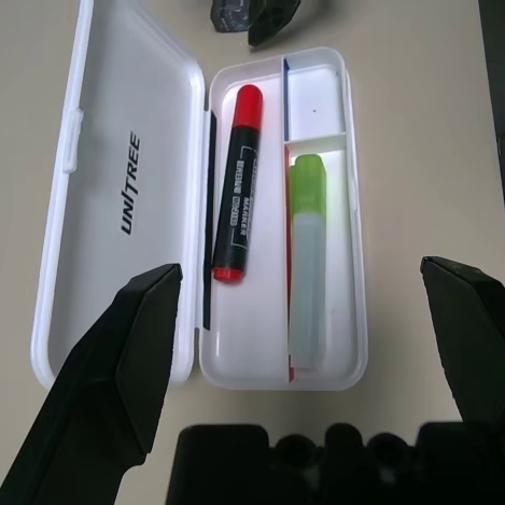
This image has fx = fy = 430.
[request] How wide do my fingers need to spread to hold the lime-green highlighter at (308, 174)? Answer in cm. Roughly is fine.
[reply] About 2 centimetres, judging by the image.
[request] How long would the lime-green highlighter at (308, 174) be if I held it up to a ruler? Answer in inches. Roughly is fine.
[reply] It's about 4 inches long.
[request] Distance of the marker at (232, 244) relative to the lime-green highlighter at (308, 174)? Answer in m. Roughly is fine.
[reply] About 0.05 metres.
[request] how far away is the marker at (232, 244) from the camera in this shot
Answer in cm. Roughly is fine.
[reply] Around 23 centimetres.
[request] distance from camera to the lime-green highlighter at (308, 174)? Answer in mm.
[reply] Roughly 224 millimetres from the viewpoint.
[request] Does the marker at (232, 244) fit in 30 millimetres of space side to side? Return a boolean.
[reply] true
